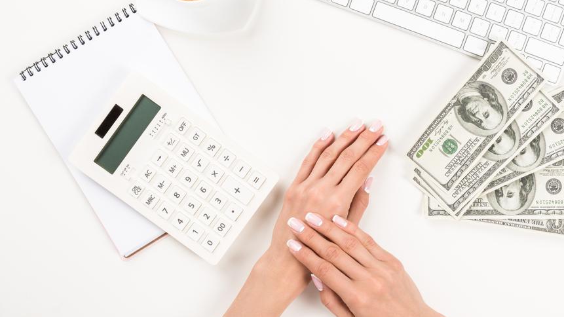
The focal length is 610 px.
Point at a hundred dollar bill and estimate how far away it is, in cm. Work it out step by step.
Location: (475, 116)
Opposite edges: (424, 177), (523, 59)
Span in pixels = sqrt((523 - 424)^2 + (177 - 59)^2) = 154 px
Real span ≈ 15.4 cm
Distance = focal length * real span / span in pixels = 610 * 15.4 / 154 = 61.0 cm
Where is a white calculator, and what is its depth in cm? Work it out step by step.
Location: (174, 168)
Opposite edges: (100, 116), (247, 221)
Span in pixels = sqrt((247 - 100)^2 + (221 - 116)^2) = 181 px
Real span ≈ 17.9 cm
Distance = focal length * real span / span in pixels = 610 * 17.9 / 181 = 60.3 cm
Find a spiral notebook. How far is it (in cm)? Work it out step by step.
Location: (93, 86)
Opposite edges: (101, 21), (121, 255)
Span in pixels = sqrt((121 - 101)^2 + (255 - 21)^2) = 235 px
Real span ≈ 23.5 cm
Distance = focal length * real span / span in pixels = 610 * 23.5 / 235 = 61.0 cm
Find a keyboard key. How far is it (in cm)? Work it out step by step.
Location: (418, 24)
Opposite edges: (374, 9), (463, 41)
Span in pixels = sqrt((463 - 374)^2 + (41 - 9)^2) = 95 px
Real span ≈ 9.3 cm
Distance = focal length * real span / span in pixels = 610 * 9.3 / 95 = 59.7 cm
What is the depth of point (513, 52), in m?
0.59
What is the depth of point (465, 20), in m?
0.60
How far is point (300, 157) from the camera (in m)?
0.62
